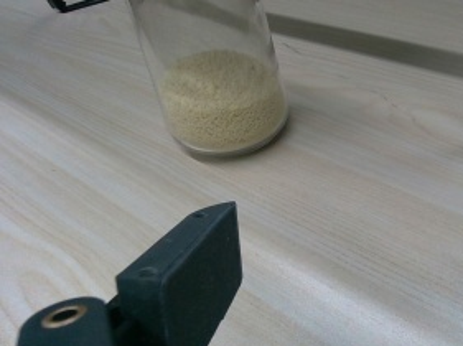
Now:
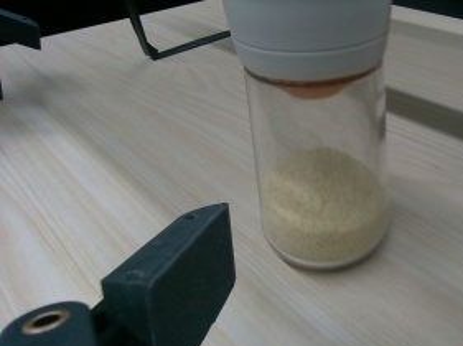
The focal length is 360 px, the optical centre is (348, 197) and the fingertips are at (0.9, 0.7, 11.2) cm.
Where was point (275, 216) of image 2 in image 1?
[170, 102]
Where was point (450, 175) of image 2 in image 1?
[354, 82]
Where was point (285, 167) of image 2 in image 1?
[181, 64]
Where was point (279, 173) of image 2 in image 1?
[175, 70]
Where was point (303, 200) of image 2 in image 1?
[197, 87]
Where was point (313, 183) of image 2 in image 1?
[207, 74]
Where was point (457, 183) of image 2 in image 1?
[360, 87]
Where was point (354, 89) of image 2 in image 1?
out of view
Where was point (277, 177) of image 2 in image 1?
[173, 73]
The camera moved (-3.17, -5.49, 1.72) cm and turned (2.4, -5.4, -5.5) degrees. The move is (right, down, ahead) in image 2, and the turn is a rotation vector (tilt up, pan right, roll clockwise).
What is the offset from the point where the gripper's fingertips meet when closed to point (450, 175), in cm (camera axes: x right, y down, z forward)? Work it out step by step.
Same point in image 1: (354, 82)
Lens distortion: small
With the camera's turn undone = (354, 82) rotated by (-2.4, 5.4, 5.5) degrees = (398, 100)
Disparity in y = 100 - 175 = -75 px
Pixels from centre = 100 - 197 = -97 px
Depth = (focal length × move down - pixels from centre × move ahead) / disparity = (360 × (-5.49) - (-97) × 1.72) / (-75) = (-1976.4 - (-166.84)) / (-75) = -1809.56 / (-75) = 24.1 cm
Right of the camera = (x - centre x) × depth / focal length = (450 - 348) × 24.1 / 360 = 6.8 cm
Down from the camera = (y - centre y) × depth / focal length = (175 - 197) × 24.1 / 360 = -1.5 cm
From the fingertips = (right, down, depth) - fingertips = (6.8, -1.5, 24.1) - (0.9, 0.7, 11.2) = (5.9, -2.2, 12.9) cm
Would closing now pinch that exact spot? no
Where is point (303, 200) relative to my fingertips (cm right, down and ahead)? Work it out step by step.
Same point in image 1: (197, 87)
Lens distortion: small
With the camera's turn undone = (197, 87) rotated by (-2.4, 5.4, 5.5) degrees = (247, 95)
Disparity in y = 95 - 200 = -105 px
Pixels from centre = 95 - 197 = -102 px
Depth = (focal length × move down - pixels from centre × move ahead) / disparity = (360 × (-5.49) - (-102) × 1.72) / (-105) = (-1976.4 - (-175.44)) / (-105) = -1800.96 / (-105) = 17.2 cm
Right of the camera = (x - centre x) × depth / focal length = (303 - 348) × 17.2 / 360 = -2.1 cm
Down from the camera = (y - centre y) × depth / focal length = (200 - 197) × 17.2 / 360 = 0.1 cm
From the fingertips = (right, down, depth) - fingertips = (-2.1, 0.1, 17.2) - (0.9, 0.7, 11.2) = (-3.0, -0.6, 6.0) cm
Would closing now pinch that exact spot? no
